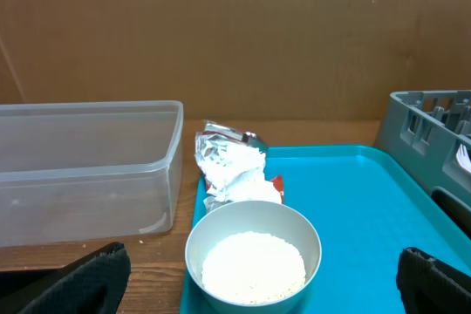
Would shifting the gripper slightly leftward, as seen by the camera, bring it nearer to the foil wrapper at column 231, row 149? yes
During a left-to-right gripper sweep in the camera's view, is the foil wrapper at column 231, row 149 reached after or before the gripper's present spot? before
